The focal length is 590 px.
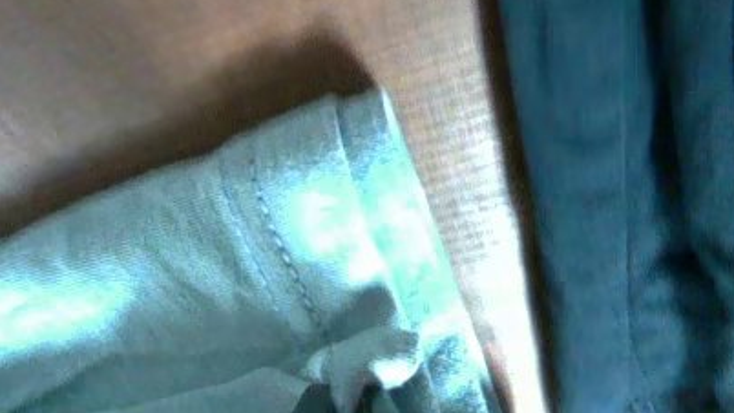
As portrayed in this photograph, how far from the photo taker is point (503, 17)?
0.306ft

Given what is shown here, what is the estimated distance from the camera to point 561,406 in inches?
5.57

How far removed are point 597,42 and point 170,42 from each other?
68 mm

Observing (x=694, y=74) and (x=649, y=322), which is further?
(x=649, y=322)

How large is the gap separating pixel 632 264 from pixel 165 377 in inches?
3.76

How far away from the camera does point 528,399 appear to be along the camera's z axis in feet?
0.488

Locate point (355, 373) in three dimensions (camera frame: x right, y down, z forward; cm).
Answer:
(-0.2, 3.0, 10.6)

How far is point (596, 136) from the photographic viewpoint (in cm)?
9.9

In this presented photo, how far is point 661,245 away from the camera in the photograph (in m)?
0.112

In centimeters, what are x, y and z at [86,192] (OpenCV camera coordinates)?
(-5.3, -0.3, 11.0)

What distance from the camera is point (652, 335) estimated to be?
122 millimetres

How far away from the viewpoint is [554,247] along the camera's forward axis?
11.3cm

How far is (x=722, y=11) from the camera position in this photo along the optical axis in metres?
0.083

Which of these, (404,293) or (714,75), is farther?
(404,293)

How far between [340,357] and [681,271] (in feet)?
0.218

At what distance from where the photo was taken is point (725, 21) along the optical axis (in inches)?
3.29

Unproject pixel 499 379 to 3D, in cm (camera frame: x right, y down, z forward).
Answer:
(3.2, 4.2, 14.4)

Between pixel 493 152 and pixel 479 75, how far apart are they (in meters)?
0.016

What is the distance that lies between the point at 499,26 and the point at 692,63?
29 millimetres

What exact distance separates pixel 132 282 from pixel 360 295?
43 millimetres
